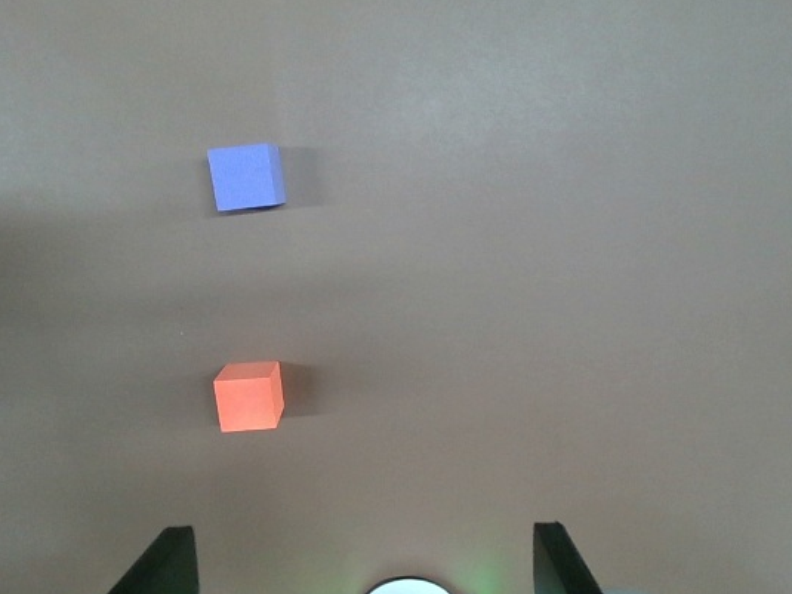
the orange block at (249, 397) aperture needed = 7 centimetres.
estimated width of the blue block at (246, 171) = 7 centimetres.
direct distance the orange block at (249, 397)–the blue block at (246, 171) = 24 centimetres.
